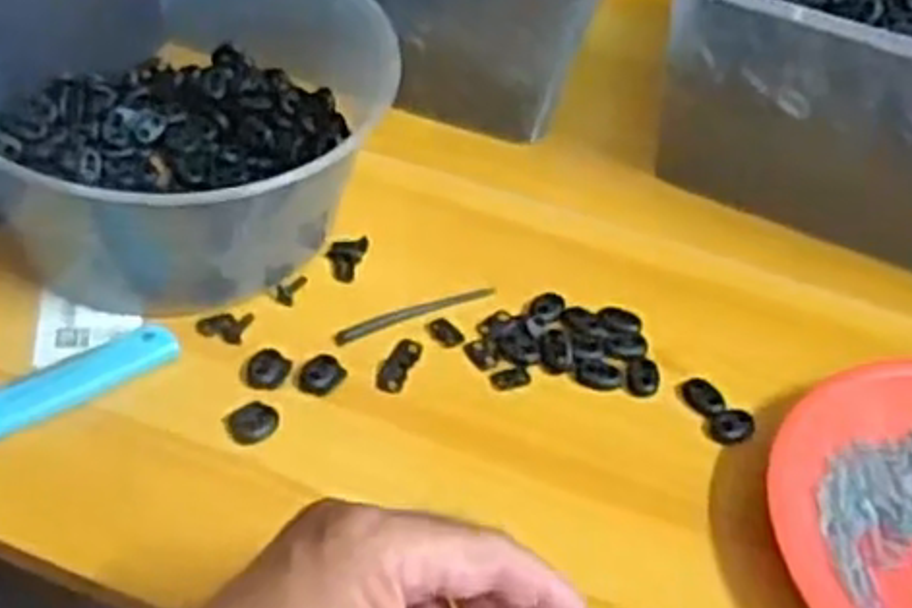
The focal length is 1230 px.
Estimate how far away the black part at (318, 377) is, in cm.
57.2
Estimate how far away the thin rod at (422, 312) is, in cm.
60.7
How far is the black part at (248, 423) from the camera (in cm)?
55.0
